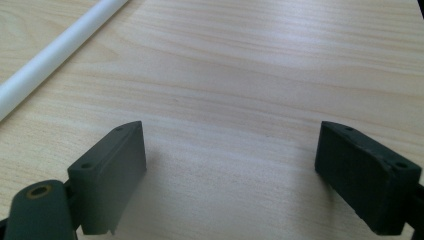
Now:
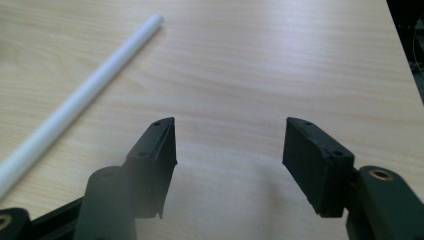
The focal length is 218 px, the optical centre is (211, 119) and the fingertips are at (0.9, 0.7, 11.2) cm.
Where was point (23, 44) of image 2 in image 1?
out of view
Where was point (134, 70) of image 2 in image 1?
[109, 35]
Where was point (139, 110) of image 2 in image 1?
[112, 80]
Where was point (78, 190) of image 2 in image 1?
[34, 170]
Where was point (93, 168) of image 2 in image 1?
[53, 146]
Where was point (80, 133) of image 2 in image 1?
[41, 105]
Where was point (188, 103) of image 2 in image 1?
[169, 73]
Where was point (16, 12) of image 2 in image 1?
out of view
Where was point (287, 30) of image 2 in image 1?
out of view
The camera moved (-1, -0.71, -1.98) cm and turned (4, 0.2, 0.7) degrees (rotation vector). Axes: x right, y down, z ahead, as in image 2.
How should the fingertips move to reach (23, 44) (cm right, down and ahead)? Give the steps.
Match in image 1: out of view, so can't triangulate
Depth ≈ 18.7 cm
Right of the camera ≈ -16.3 cm
Down from the camera ≈ -6.5 cm
Offset = (right, down, depth) − fingertips = (-16.3, -6.5, 18.7) − (0.9, 0.7, 11.2) = (-17.2, -7.2, 7.5) cm
Between the fingers? no
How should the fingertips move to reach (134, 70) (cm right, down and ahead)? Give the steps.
Match in image 1: (109, 35)
Lens distortion: small
Without the rotation = (109, 35) rotated by (-4, -0.2, -0.7) degrees = (110, 53)
Parallax in x = 110 − 134 = -24 px
Pixels from centre = 110 − 211 = -101 px
Depth = (focal length × move right − pixels from centre × move ahead) / parallax = (218 × (-1) − (-101) × (-1.98)) / (-24) = (-218 − 199.98) / (-24) = -417.98 / (-24) = 17.4 cm
Right of the camera = (x − centre x) × depth / focal length = (134 − 211) × 17.4 / 218 = -6.1 cm
Down from the camera = (y − centre y) × depth / focal length = (70 − 119) × 17.4 / 218 = -3.9 cm
Offset = (right, down, depth) − fingertips = (-6.1, -3.9, 17.4) − (0.9, 0.7, 11.2) = (-7.0, -4.6, 6.2) cm
Between the fingers? no
